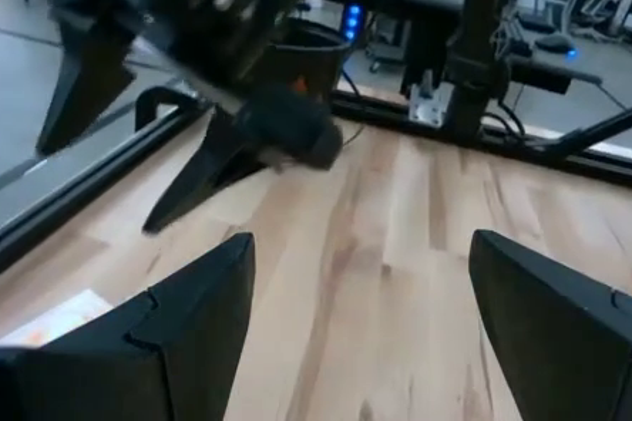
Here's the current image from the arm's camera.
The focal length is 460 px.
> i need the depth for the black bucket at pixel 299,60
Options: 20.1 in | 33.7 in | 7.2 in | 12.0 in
20.1 in
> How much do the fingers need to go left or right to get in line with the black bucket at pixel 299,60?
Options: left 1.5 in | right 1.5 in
left 1.5 in
